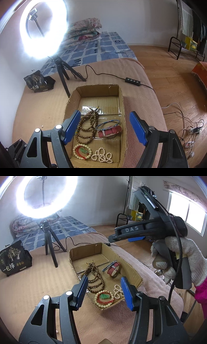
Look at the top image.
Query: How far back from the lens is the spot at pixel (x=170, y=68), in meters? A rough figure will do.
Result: 0.80 meters
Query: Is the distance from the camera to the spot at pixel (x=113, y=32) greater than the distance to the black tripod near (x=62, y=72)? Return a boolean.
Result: true
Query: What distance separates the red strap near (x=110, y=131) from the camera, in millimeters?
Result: 175 millimeters
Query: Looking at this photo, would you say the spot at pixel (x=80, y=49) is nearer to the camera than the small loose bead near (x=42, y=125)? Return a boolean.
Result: false
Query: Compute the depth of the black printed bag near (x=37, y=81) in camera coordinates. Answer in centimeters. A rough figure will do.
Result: 36 centimeters
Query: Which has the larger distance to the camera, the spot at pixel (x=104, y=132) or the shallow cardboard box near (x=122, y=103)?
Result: the shallow cardboard box near (x=122, y=103)
